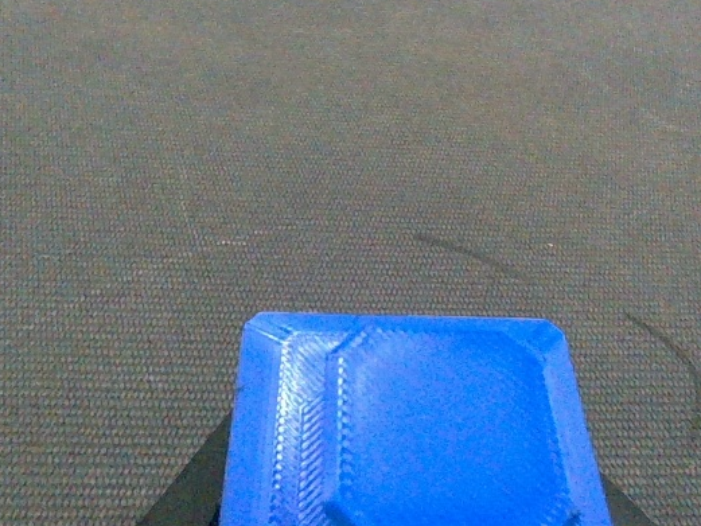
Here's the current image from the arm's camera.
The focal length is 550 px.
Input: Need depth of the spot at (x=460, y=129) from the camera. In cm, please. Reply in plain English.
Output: The spot at (x=460, y=129) lies at roughly 22.6 cm from the camera.
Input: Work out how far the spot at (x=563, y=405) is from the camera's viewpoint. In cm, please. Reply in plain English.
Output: The spot at (x=563, y=405) is at a depth of 6.6 cm.
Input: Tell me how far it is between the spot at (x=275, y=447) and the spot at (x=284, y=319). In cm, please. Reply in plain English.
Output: Straight-line distance, the spot at (x=275, y=447) to the spot at (x=284, y=319): 1.7 cm.
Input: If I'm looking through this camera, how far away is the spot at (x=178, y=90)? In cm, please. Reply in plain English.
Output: The spot at (x=178, y=90) is at a depth of 22.9 cm.
